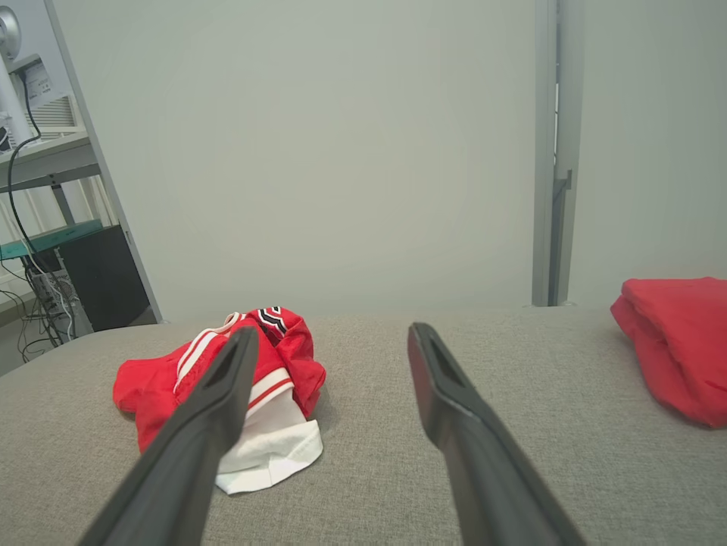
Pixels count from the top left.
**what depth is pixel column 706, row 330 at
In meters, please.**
0.310 meters

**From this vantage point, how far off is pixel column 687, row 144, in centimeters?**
65.7 centimeters

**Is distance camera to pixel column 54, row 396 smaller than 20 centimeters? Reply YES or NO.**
NO

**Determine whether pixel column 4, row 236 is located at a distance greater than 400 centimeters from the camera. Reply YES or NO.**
NO

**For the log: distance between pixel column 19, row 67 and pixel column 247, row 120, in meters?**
0.804 meters

